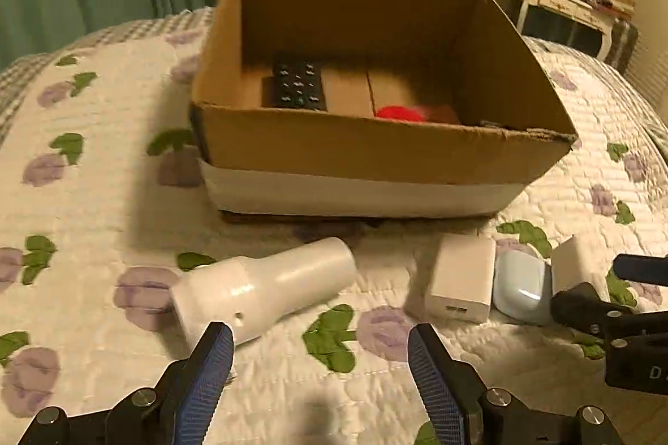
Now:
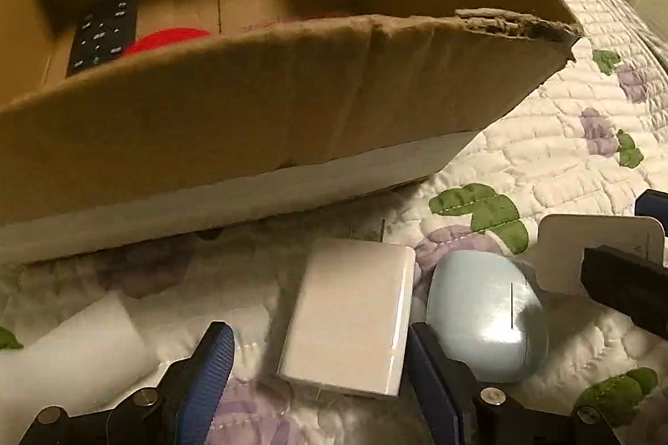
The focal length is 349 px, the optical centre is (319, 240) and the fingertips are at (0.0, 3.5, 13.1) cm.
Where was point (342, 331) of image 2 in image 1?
[460, 277]
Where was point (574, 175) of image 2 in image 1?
[581, 222]
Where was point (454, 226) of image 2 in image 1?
[510, 238]
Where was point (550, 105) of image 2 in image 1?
[570, 181]
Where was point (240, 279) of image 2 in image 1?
[392, 252]
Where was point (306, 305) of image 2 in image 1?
[442, 263]
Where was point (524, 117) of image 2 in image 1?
[552, 187]
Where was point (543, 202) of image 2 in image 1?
[561, 232]
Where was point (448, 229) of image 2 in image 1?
[507, 239]
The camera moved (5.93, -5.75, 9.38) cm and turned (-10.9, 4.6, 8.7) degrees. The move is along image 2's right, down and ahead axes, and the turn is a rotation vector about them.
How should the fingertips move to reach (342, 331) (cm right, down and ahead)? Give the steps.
In image 1: (460, 277)
Lens distortion: small
With the camera's turn undone = (460, 277) rotated by (10.9, -4.6, -8.7) degrees = (428, 191)
Disparity in y = 191 - 331 = -140 px
Pixels from centre = 191 - 240 = -49 px
Depth = (focal length × move down - pixels from centre × move ahead) / disparity = (349 × (-5.75) - (-49) × 9.38) / (-140) = (-2006.75 - (-459.62)) / (-140) = -1547.13 / (-140) = 11.1 cm
Right of the camera = (x - centre x) × depth / focal length = (342 - 319) × 11.1 / 349 = 0.7 cm
Down from the camera = (y - centre y) × depth / focal length = (331 - 240) × 11.1 / 349 = 2.9 cm
From the fingertips = (right, down, depth) - fingertips = (0.7, 2.9, 11.1) - (0.0, 3.5, 13.1) = (0.7, -0.6, -2.0) cm
Would closing now pinch that exact spot? maybe
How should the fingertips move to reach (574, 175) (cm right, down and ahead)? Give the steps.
In image 1: (581, 222)
Lens distortion: too large to triangulate
Depth by eye ≈ 15.2 cm
Right of the camera ≈ 14.1 cm
Down from the camera ≈ -3.6 cm
From the fingertips = (right, down, depth) - fingertips = (14.1, -3.6, 15.2) - (0.0, 3.5, 13.1) = (14.1, -7.1, 2.1) cm
Would closing now pinch that exact spot? no
